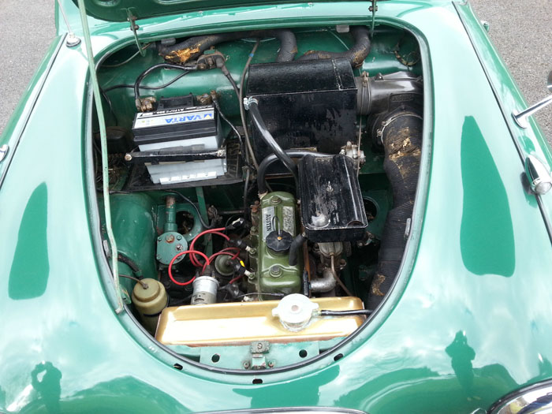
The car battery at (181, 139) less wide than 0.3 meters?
Yes
